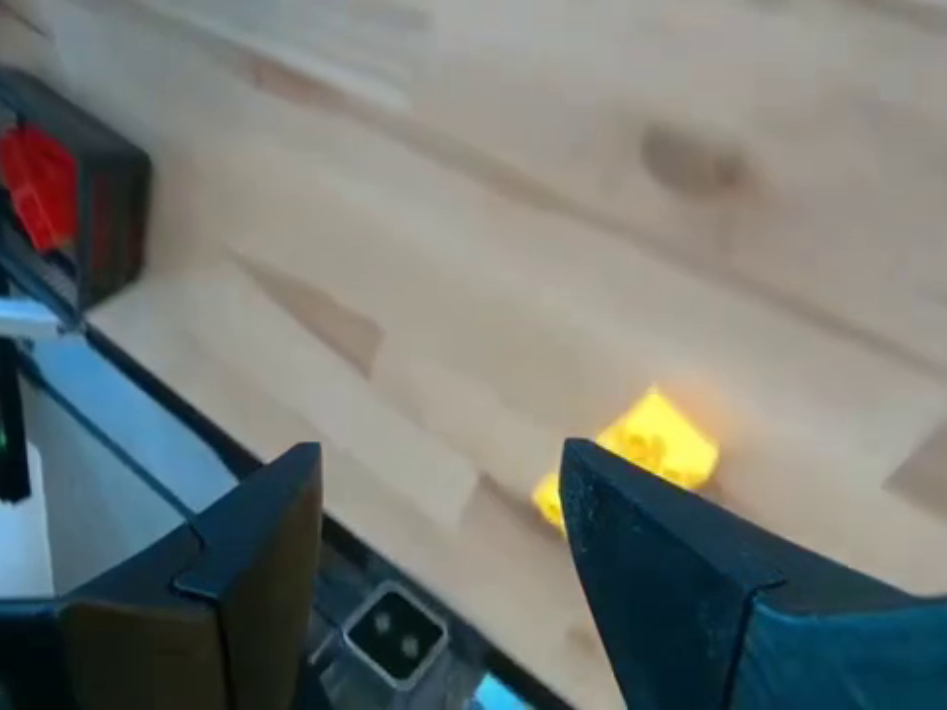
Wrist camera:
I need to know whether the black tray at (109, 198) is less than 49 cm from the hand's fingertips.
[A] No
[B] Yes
B
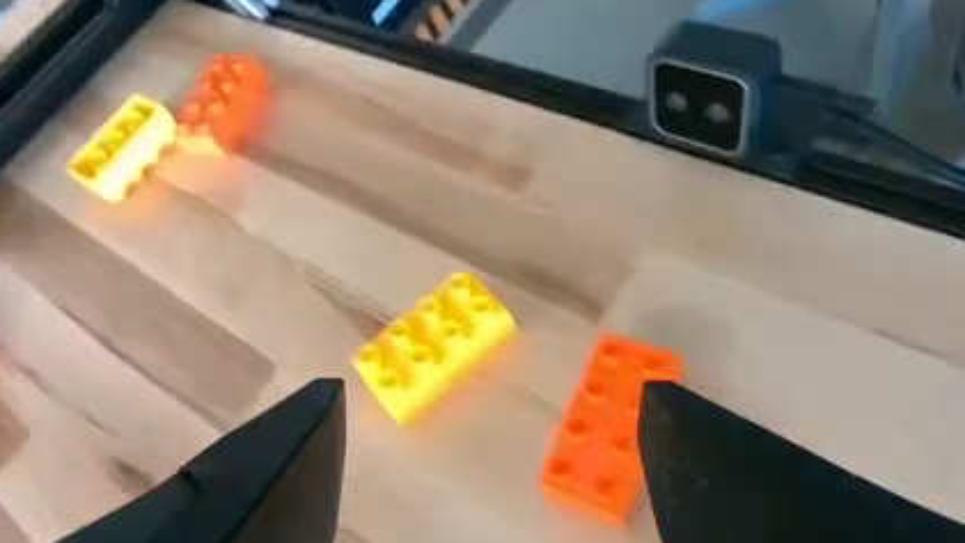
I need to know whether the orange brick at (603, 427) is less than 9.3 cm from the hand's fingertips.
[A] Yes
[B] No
B
